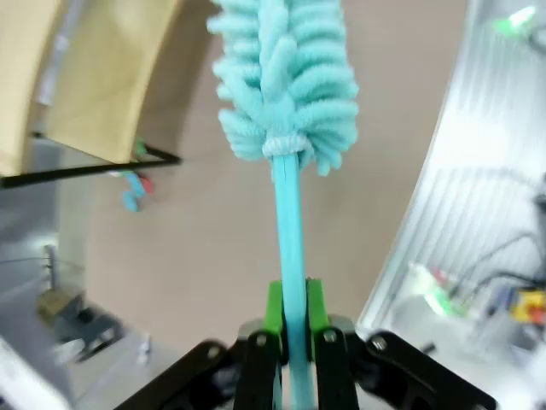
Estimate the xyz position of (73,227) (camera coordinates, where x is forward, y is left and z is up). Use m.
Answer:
(1.745, 1.338, -0.114)

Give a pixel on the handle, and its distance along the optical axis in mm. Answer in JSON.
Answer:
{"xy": [292, 240], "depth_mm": 117}

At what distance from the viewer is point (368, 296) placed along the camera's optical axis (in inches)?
20.35

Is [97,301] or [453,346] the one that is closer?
[453,346]

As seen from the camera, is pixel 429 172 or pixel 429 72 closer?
pixel 429 72

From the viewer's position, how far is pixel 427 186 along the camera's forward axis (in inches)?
23.46

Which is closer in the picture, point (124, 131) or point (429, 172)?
point (124, 131)

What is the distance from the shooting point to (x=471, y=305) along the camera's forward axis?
55.0 cm

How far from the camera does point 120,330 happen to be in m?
1.777

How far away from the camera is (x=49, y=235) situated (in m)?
1.802

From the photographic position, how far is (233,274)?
553mm

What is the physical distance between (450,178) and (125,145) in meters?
0.607

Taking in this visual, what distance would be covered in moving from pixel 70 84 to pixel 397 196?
1.799ft

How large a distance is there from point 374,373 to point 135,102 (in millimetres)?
396

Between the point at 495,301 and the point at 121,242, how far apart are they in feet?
2.830

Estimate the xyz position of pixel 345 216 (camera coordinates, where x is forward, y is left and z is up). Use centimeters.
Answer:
(49.8, -11.4, -1.0)

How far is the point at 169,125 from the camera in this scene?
0.524 meters

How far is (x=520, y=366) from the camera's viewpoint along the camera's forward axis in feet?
1.995
